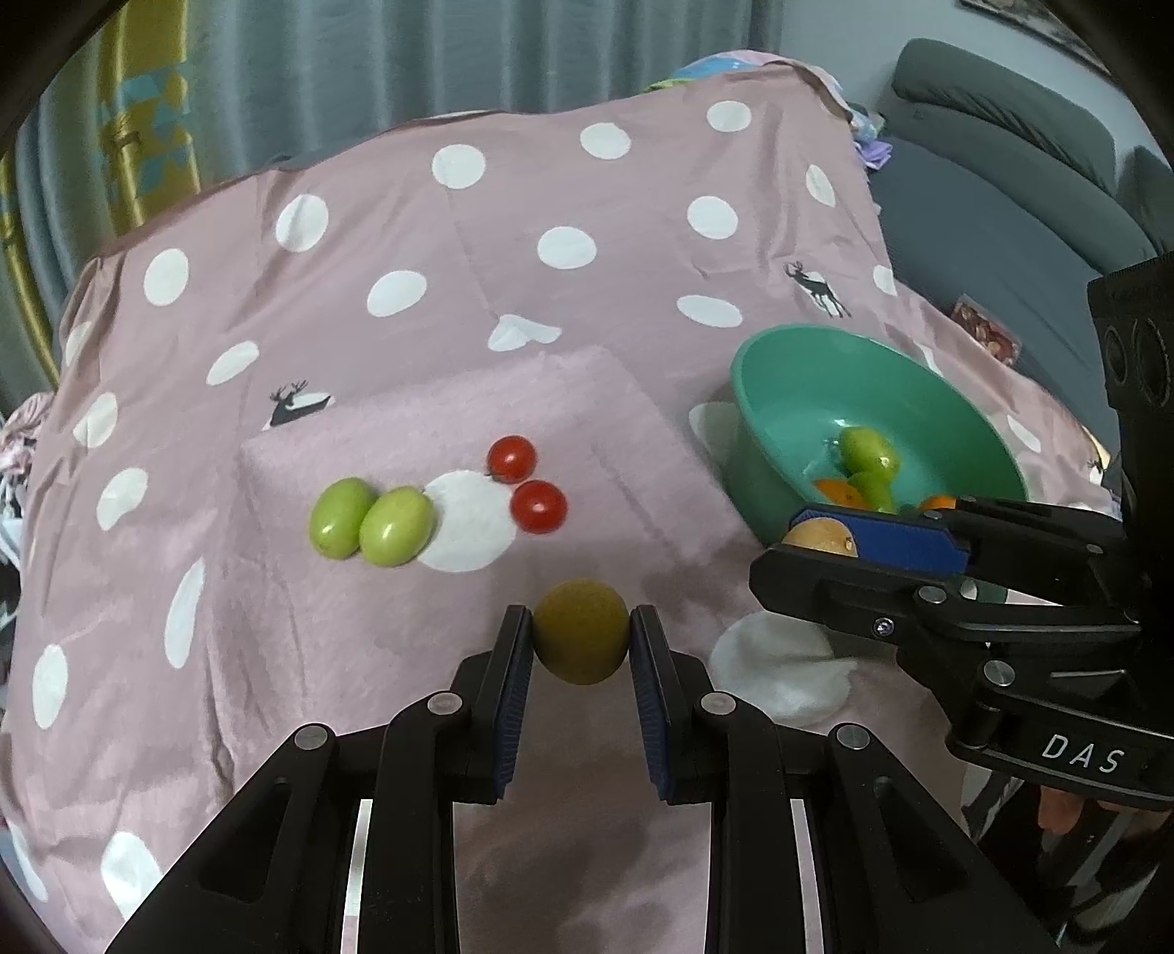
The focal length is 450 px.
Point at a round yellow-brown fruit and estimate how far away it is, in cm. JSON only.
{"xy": [582, 632], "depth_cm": 10.9}
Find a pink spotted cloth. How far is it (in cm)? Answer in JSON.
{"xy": [514, 221], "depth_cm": 45.9}
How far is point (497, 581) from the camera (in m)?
0.230
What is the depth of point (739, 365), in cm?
22.4
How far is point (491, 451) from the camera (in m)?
0.262
